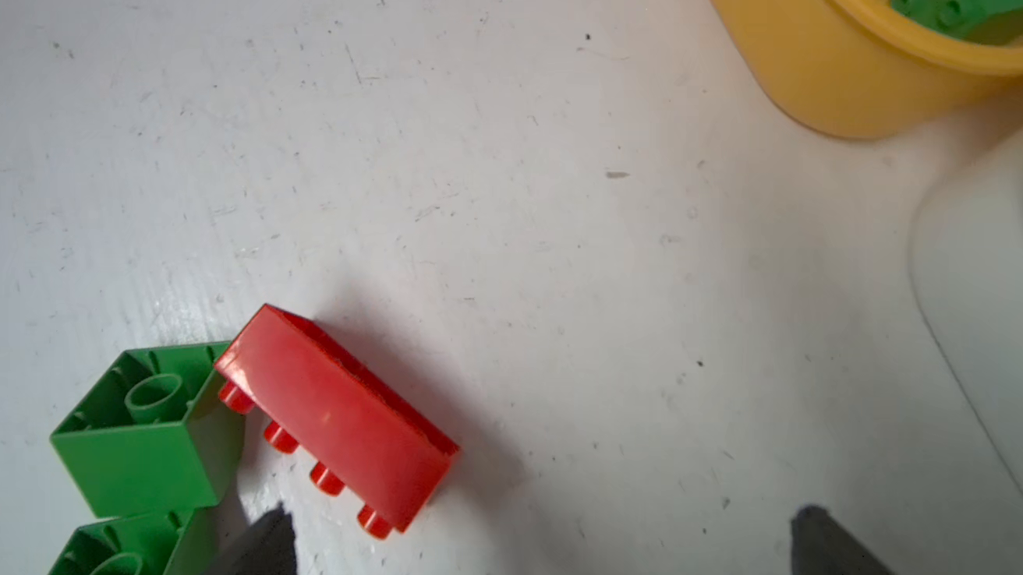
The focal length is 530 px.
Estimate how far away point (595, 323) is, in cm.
17.5
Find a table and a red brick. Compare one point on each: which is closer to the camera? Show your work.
Table: pixel (125, 16), depth ≈ 19.6 cm
Red brick: pixel (339, 421), depth ≈ 13.2 cm
Depths: 13.2 < 19.6
Answer: red brick
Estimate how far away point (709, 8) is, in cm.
21.6
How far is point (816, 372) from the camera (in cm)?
17.6
